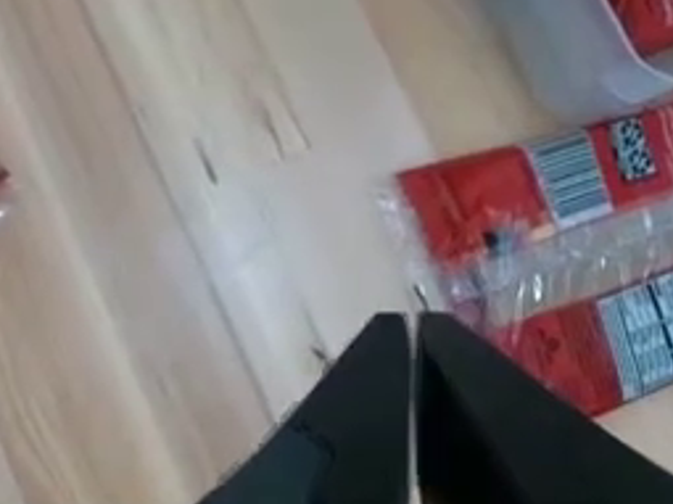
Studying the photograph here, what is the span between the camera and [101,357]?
0.881ft

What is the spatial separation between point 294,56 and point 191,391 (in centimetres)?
12.7

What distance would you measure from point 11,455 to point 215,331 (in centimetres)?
7.1

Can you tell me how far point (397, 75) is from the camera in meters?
0.325

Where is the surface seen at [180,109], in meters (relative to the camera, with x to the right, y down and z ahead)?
(-0.054, -0.050, 0.295)

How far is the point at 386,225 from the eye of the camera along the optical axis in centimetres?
30.8

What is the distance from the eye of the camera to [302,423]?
0.075m

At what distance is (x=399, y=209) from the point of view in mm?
310

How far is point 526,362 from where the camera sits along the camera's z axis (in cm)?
29.7

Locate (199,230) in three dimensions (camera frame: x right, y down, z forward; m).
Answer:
(-0.046, -0.007, 0.287)

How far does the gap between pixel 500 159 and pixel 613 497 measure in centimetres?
25.8

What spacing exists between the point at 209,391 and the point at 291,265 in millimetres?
51

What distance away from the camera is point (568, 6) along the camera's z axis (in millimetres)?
305

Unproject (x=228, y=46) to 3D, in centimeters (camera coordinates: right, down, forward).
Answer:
(-3.9, -7.5, 30.6)

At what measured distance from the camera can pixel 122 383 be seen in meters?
0.269

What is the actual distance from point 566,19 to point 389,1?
0.225ft

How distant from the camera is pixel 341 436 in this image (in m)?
0.072

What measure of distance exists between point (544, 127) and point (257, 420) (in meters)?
0.162
